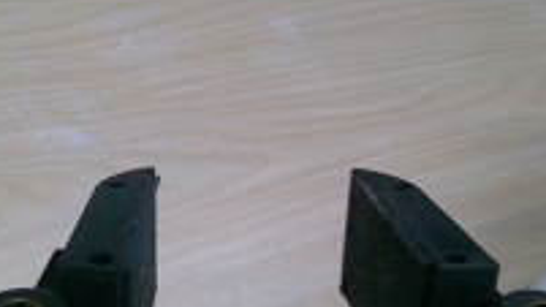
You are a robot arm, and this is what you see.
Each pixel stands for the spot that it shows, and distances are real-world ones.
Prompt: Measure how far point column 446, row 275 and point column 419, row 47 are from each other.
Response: Looks like 34.4 centimeters.

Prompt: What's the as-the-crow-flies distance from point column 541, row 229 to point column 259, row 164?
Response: Close to 14.7 centimeters.

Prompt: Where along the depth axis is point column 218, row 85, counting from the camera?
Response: The depth is 31.5 centimeters.

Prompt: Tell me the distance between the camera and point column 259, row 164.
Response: The depth is 28.0 centimeters.

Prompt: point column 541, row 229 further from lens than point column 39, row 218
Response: yes

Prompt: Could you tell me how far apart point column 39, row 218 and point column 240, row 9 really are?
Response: 20.6 centimeters or so.

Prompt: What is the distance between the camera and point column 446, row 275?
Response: 8.0 centimeters from the camera.

